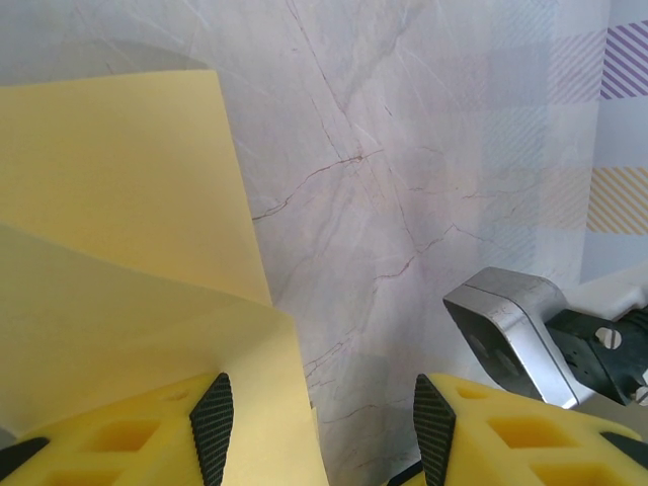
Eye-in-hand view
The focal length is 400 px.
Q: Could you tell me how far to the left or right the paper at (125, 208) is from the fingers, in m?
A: Left by 0.038 meters.
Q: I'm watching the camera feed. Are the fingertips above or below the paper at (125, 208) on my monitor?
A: Below.
